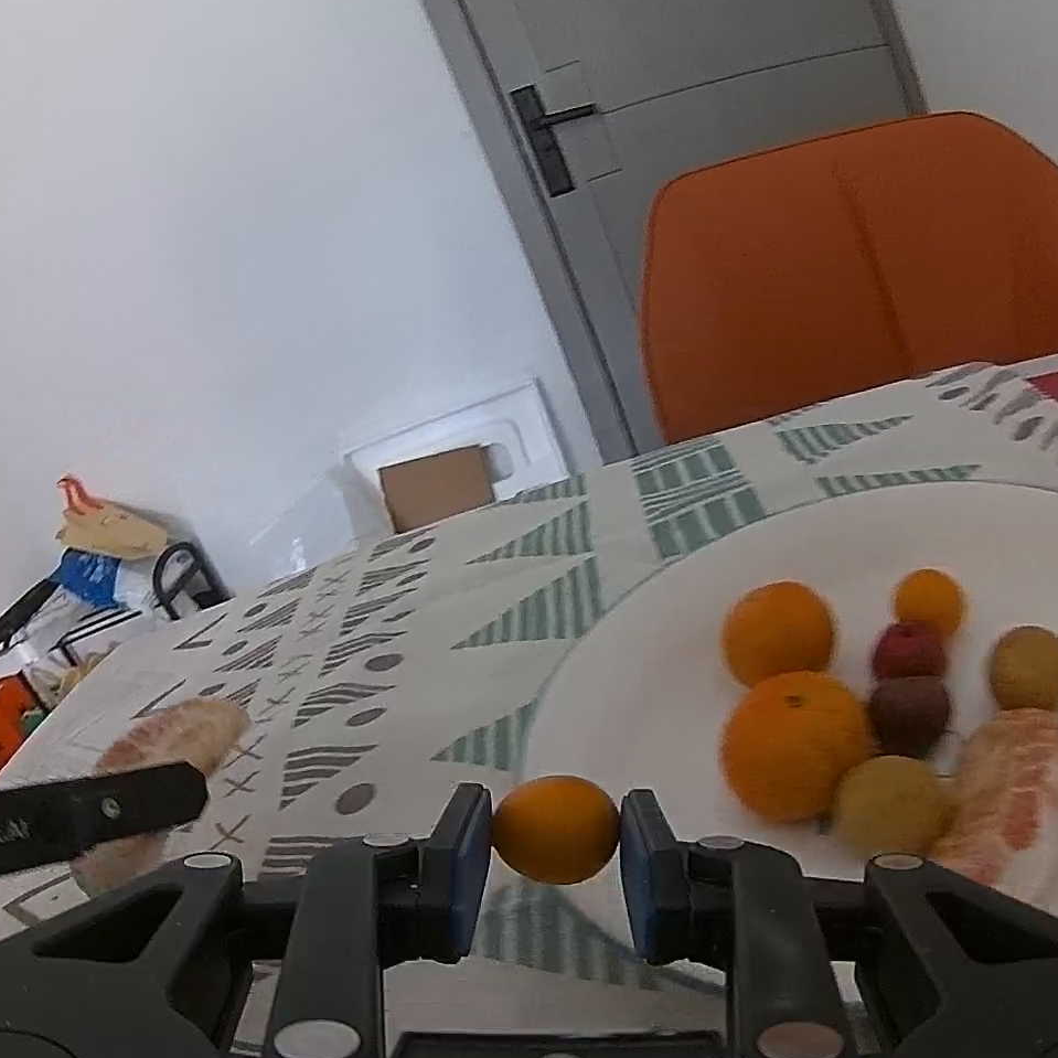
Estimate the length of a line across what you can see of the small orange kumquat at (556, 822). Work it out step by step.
Actual size: about 1.8 cm
Opposite edges: (556, 776), (556, 885)
Size in the image = 885 - 776 = 109 px
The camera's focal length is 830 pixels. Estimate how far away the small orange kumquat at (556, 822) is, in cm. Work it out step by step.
Depth = focal length * actual size / size in the image = 830 * 1.8 / 109 = 13.7 cm
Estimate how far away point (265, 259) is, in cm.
156.0
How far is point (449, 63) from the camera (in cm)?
134.1
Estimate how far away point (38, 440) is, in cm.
176.3
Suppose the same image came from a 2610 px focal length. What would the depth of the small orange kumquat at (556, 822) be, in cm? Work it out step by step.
Depth = focal length * actual size / size in the image = 2610 * 1.8 / 109 = 43.1 cm
